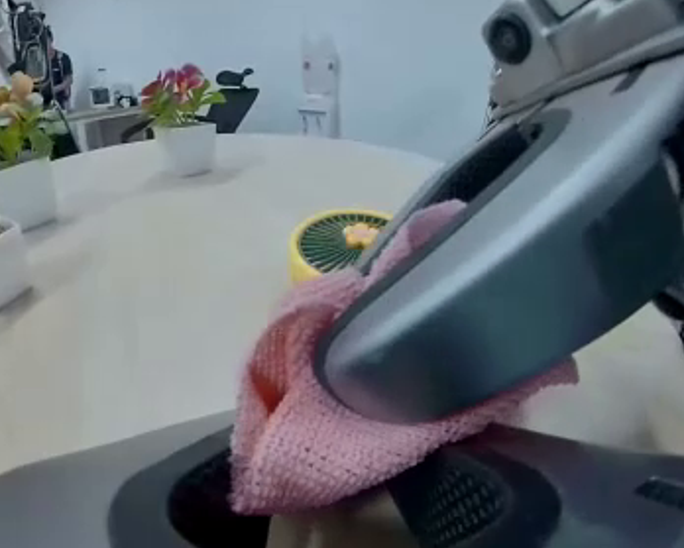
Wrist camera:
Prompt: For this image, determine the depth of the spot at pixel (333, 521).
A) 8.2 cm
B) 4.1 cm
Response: A

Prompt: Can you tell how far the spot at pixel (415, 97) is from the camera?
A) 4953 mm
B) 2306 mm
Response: B

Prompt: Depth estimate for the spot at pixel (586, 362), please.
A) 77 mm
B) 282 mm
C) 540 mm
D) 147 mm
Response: D

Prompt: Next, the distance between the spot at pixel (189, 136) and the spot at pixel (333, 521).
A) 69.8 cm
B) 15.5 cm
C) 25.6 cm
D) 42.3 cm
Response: D

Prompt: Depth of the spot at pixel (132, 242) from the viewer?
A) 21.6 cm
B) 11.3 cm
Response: A

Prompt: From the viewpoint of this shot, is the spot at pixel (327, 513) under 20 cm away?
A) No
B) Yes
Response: B

